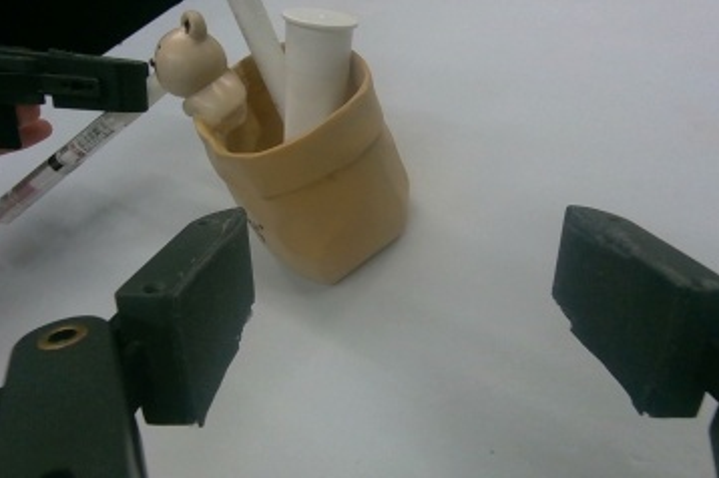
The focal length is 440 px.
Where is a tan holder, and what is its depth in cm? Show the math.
Position in the image: (318, 185)
Edges: (234, 198), (383, 123)
Span in pixels = √((383 - 234)² + (198 - 123)²) = 167 px
True span ≈ 6.2 cm
Distance from the camera = focal length · true span / span in pixels = 440 · 6.2 / 167 = 16.3 cm
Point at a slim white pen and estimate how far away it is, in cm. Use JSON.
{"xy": [99, 131], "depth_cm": 22.1}
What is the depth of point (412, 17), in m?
0.346
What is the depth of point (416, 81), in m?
0.284
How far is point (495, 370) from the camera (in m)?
0.153
